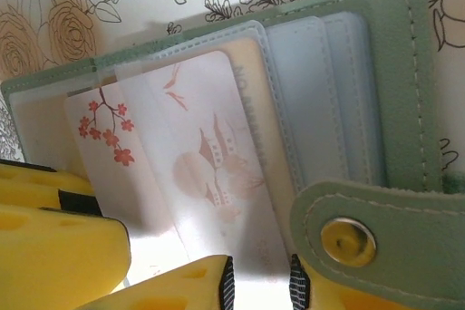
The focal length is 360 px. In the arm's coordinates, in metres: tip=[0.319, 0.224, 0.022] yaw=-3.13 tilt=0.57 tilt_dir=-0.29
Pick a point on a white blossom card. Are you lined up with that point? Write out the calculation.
White blossom card: at (180, 171)
Spot straight below the gripper: (264, 269)
Gap right in the picture ≈ -0.021 m
Gap up in the picture ≈ 0.025 m
Picture right, in the arm's axes = (cos(yaw), sin(yaw)) = (cos(-3.13), sin(-3.13)) = (-1.000, -0.012)
Picture up, in the arm's axes = (-sin(yaw), cos(yaw)) = (0.012, -1.000)
Move = gap right · picture right + gap up · picture up = -0.021 · (-1.000, -0.012) + 0.025 · (0.012, -1.000) = (0.021, -0.025) m
Target = tip + move = (0.319, 0.224) + (0.021, -0.025) = (0.340, 0.199) m
Distance to move = √(0.021² + (-0.025)²) = 0.033 m
Lined up (within 0.02 m)? 0.033 ≥ 0.02, so no
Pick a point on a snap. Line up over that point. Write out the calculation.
Snap: at (346, 241)
Spot straight below the gripper: (264, 269)
Gap right in the picture ≈ 0.024 m
Gap up in the picture ≈ 0.022 m
Picture right, in the arm's axes = (cos(yaw), sin(yaw)) = (cos(-3.13), sin(-3.13)) = (-1.000, -0.012)
Picture up, in the arm's axes = (-sin(yaw), cos(yaw)) = (0.012, -1.000)
Move = gap right · picture right + gap up · picture up = 0.024 · (-1.000, -0.012) + 0.022 · (0.012, -1.000) = (-0.024, -0.022) m
Target = tip + move = (0.319, 0.224) + (-0.024, -0.022) = (0.295, 0.202) m
Distance to move = √((-0.024)² + (-0.022)²) = 0.033 m
Lined up before moving (within 0.02 m)? 0.033 ≥ 0.02, so no
